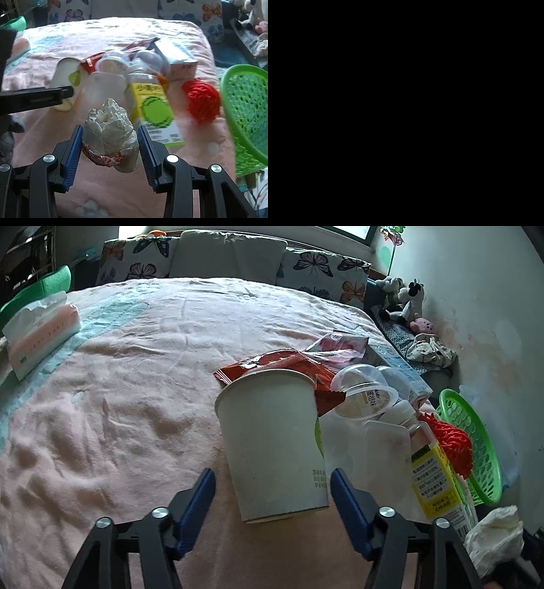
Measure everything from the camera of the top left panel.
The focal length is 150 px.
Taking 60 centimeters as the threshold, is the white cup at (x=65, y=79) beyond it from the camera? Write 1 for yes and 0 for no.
0
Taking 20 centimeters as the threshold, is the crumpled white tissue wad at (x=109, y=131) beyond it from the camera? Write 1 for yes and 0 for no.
0
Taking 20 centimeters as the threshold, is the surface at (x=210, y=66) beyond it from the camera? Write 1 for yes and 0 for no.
1
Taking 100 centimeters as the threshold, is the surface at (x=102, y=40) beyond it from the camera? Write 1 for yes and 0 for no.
0
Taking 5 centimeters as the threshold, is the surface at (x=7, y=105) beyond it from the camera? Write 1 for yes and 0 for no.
1
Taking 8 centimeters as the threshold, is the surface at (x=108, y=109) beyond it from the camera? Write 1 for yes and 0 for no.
1
